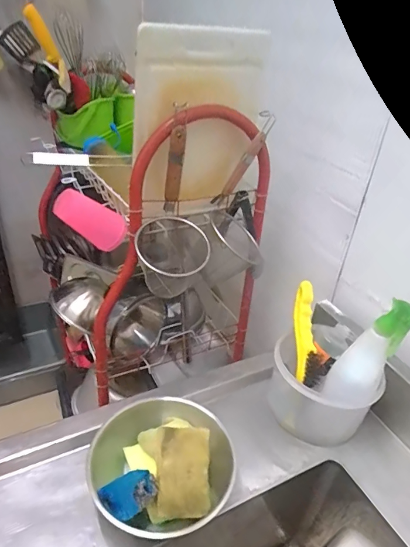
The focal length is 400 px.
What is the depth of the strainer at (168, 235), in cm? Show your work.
Opposite edges: (178, 108), (167, 299)
Real size: about 35.2 cm
Apparent size = sqrt((178 - 167)^2 + (299 - 108)^2) = 191 px
Distance = focal length * real size / apparent size = 400 * 35.2 / 191 = 73.7 cm
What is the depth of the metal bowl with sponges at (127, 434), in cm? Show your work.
Opposite edges: (86, 467), (236, 467)
Real size: about 20.9 cm
Apparent size = 236 - 86 = 150 px
Distance = focal length * real size / apparent size = 400 * 20.9 / 150 = 55.7 cm
